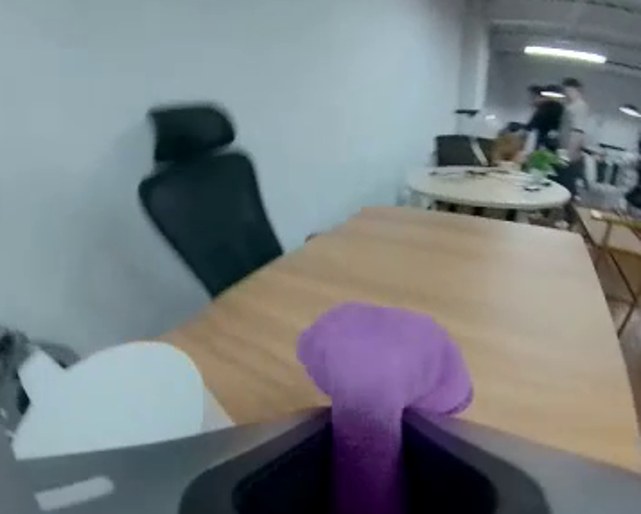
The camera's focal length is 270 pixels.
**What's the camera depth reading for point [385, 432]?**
78 millimeters

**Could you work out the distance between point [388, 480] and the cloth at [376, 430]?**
19 millimeters

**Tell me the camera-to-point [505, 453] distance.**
50 millimeters

